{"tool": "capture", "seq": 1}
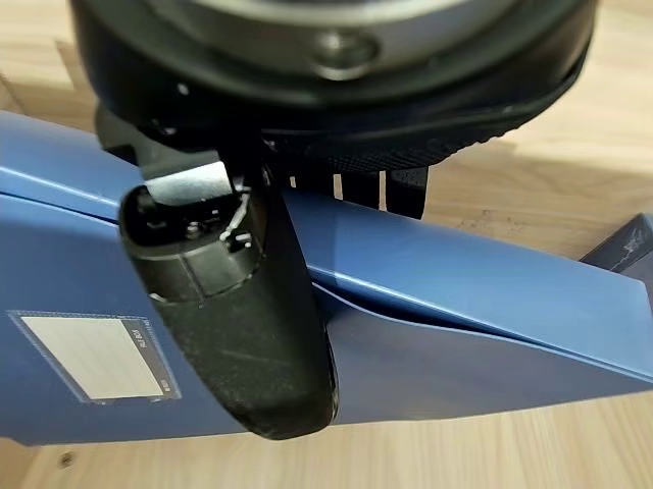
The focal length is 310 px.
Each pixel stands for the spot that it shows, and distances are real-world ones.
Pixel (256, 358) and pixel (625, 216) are 30.6 cm apart.
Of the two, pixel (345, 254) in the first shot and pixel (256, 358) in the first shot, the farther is pixel (345, 254) in the first shot.
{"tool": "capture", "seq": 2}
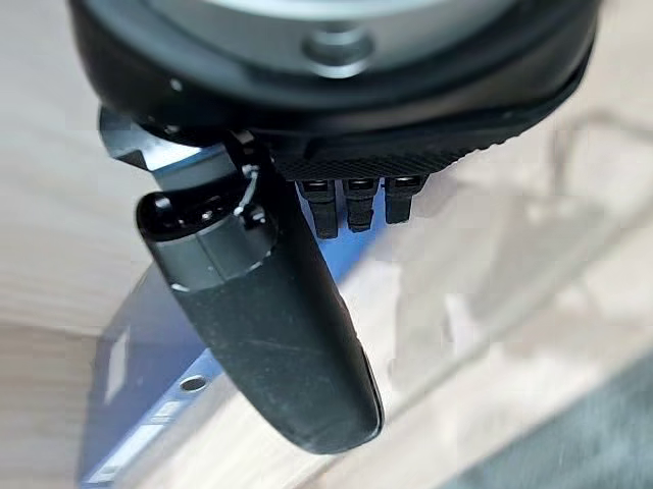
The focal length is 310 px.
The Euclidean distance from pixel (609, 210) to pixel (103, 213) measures 40.9 cm.
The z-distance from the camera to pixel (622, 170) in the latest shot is 13.9 cm.
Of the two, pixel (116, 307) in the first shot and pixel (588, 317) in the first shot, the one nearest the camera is pixel (588, 317) in the first shot.
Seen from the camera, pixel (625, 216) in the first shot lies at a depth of 23.9 cm.
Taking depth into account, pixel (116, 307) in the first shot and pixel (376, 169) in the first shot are 11.3 cm apart.
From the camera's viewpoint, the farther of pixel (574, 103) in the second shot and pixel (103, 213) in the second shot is pixel (103, 213) in the second shot.
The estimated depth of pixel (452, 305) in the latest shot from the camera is 17.2 cm.
